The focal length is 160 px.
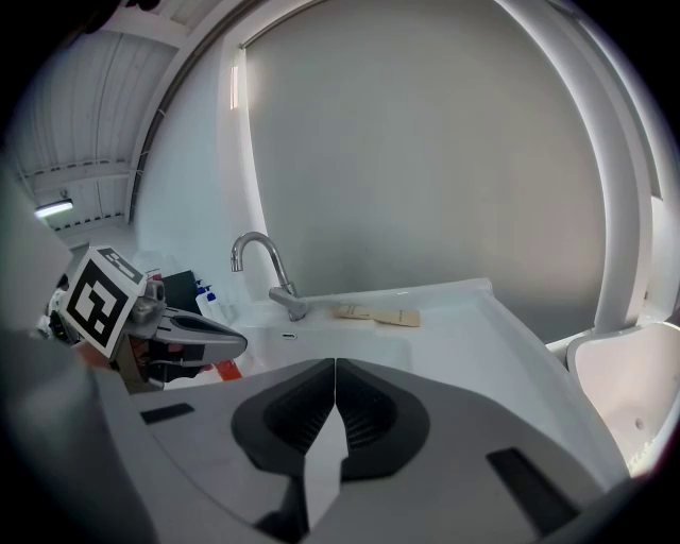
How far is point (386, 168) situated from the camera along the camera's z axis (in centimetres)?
44.4

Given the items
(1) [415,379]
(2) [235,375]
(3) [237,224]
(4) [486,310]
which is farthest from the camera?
(3) [237,224]

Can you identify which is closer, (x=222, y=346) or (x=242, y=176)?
(x=222, y=346)

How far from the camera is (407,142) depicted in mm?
399

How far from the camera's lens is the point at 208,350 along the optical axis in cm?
12.4

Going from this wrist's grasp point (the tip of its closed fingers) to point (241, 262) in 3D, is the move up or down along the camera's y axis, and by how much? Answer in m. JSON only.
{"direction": "up", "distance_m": 0.076}

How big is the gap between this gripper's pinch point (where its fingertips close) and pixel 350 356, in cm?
28.3

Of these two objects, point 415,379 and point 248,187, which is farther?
point 248,187

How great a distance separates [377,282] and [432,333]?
11.40 inches

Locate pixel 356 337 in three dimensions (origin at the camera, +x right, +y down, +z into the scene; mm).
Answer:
(36, 139, 342)

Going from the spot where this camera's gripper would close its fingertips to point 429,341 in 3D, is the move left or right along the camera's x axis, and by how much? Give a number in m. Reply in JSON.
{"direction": "right", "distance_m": 0.173}

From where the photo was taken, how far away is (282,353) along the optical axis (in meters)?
0.425

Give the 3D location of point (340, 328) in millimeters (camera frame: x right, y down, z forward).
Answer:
(1, 125, 358)

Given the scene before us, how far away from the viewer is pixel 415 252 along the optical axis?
0.484 m

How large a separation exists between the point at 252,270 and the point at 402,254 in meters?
0.572

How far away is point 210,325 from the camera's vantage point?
0.541 ft

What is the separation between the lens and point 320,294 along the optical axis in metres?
0.646

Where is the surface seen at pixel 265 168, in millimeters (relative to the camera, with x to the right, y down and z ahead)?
(-321, -456, 579)

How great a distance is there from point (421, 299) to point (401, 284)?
15.3cm

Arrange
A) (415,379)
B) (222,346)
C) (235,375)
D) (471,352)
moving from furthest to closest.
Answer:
(235,375), (471,352), (222,346), (415,379)

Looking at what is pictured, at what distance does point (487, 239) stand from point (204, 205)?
1.099 metres

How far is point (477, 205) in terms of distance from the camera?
15.00 inches

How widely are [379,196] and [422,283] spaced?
0.316 metres

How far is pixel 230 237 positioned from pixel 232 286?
0.207m

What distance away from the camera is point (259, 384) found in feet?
0.201

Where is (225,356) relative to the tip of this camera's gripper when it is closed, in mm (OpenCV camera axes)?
(-113, 33, 31)

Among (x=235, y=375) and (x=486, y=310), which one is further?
(x=235, y=375)
